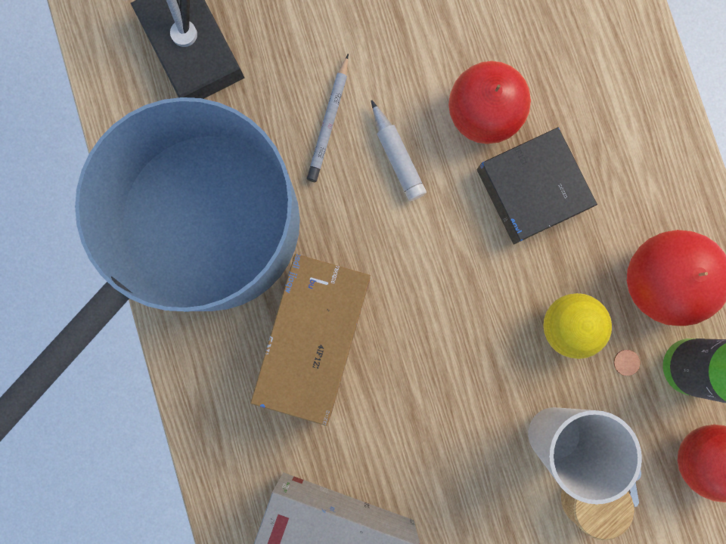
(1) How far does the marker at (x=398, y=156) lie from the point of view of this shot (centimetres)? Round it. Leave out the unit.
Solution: 61
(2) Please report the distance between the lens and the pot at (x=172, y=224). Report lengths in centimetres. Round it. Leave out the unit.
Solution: 62
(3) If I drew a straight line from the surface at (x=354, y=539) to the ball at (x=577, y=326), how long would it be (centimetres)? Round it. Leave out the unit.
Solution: 25
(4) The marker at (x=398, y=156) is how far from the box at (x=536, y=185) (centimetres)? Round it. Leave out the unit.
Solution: 13
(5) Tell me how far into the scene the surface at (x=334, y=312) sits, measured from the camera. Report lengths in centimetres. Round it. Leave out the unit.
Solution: 55
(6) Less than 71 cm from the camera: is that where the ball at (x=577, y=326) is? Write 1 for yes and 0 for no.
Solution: 1
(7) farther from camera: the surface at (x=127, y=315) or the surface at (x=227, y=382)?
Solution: surface at (x=127, y=315)
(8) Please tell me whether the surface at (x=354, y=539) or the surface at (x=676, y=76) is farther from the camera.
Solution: surface at (x=676, y=76)
